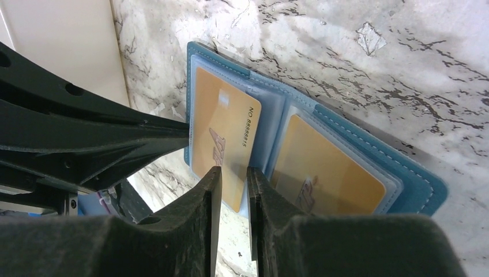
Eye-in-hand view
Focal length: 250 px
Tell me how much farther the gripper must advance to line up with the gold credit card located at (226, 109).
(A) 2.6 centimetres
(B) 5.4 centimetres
A
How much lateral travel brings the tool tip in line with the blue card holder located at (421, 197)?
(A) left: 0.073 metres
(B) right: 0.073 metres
B
